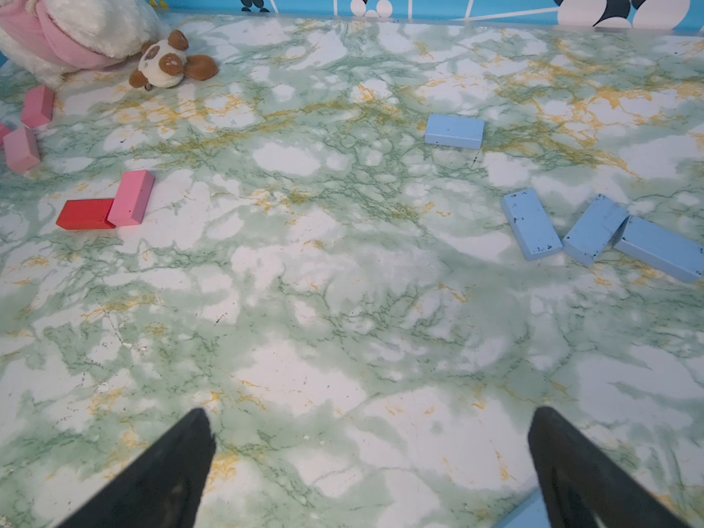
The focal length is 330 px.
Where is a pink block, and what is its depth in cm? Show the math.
Location: (135, 187)
Endpoints: (122, 225), (141, 170)
Span in the image = sqrt((141 - 122)**2 + (225 - 170)**2) = 58 px
Physical span ~ 6.3 cm
Depth = focal length * physical span / span in the image = 330 * 6.3 / 58 = 35.8 cm
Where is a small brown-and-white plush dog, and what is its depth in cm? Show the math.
Location: (165, 64)
Endpoints: (166, 39), (175, 85)
Span in the image = sqrt((175 - 166)**2 + (85 - 39)**2) = 47 px
Physical span ~ 6.0 cm
Depth = focal length * physical span / span in the image = 330 * 6.0 / 47 = 42.1 cm
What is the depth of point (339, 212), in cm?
34.6
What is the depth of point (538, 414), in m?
0.09
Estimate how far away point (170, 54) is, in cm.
44.3
